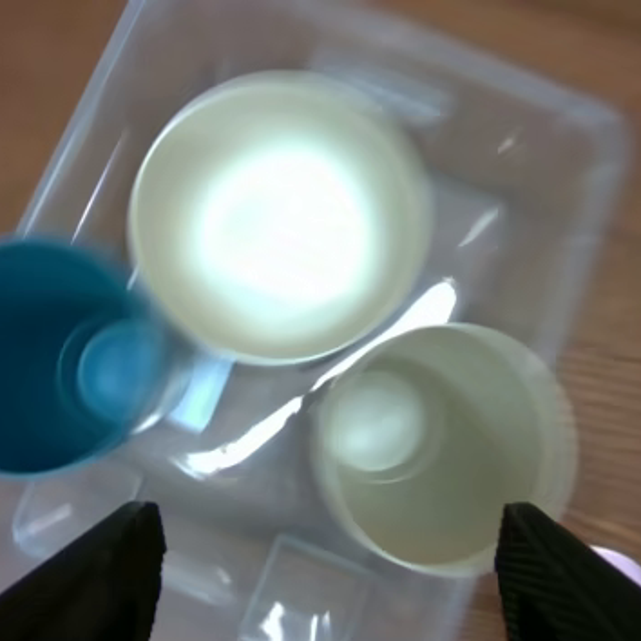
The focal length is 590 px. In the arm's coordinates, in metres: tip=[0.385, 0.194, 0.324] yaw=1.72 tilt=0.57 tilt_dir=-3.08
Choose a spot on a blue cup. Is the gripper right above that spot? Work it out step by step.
Blue cup: pixel (37, 346)
Spot straight below the gripper: (296, 437)
Offset right in the image ≈ -0.140 m
Offset up in the image ≈ 0.052 m
Image right, in the arm's axes = (cos(yaw), sin(yaw)) = (cos(1.72), sin(1.72)) = (-0.149, 0.989)
Image up, in the arm's axes = (-sin(yaw), cos(yaw)) = (-0.989, -0.149)
Move = offset right * image right + offset up * image up = -0.140 * (-0.149, 0.989) + 0.052 * (-0.989, -0.149) = (-0.031, -0.146) m
New position = tip + move = (0.385, 0.194) + (-0.031, -0.146) = (0.354, 0.048) m
Length of the move = sqrt((-0.031)^2 + (-0.146)^2) = 0.149 m
Lined up (within 0.02 m)? 0.149 >= 0.02, so no
